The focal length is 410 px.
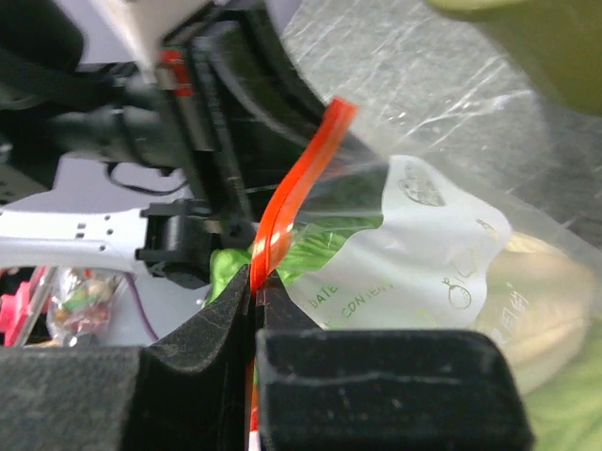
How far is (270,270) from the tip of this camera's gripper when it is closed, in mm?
18

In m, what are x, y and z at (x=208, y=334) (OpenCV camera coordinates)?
(-0.020, 0.023, 0.085)

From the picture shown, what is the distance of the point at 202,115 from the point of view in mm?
173

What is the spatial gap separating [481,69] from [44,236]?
452 mm

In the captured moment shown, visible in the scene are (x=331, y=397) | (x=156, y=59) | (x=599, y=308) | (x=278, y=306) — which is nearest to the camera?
(x=331, y=397)

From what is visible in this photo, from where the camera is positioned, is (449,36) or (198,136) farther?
(449,36)

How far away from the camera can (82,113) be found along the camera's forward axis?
0.676ft

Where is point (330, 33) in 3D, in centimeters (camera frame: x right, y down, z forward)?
(3.9, -26.0, 55.2)

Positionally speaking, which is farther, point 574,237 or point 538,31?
point 574,237

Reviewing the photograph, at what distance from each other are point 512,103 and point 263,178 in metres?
0.253

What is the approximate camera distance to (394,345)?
1.37 inches

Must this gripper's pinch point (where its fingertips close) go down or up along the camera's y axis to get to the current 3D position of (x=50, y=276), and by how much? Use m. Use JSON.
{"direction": "down", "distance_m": 0.137}

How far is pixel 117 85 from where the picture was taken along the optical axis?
0.202 meters

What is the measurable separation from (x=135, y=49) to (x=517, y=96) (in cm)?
31.5

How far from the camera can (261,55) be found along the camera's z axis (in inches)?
7.18

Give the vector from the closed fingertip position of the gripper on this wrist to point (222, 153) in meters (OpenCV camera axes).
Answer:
(-0.022, -0.052, 0.042)

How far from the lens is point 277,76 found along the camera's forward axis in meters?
0.187

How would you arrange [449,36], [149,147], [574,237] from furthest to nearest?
[449,36], [574,237], [149,147]

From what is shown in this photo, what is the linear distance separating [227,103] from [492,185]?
0.834 ft

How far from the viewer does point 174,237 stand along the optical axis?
0.413 m

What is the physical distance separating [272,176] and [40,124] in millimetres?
134

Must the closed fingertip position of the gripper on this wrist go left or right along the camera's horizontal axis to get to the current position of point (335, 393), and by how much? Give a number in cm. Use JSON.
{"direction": "right", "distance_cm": 1.8}

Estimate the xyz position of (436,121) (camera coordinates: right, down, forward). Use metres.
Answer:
(0.129, -0.099, 0.397)

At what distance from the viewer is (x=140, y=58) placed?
0.157 meters

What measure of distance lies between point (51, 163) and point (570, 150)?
1.174ft

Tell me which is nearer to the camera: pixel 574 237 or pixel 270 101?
pixel 270 101

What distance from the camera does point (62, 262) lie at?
1.370ft
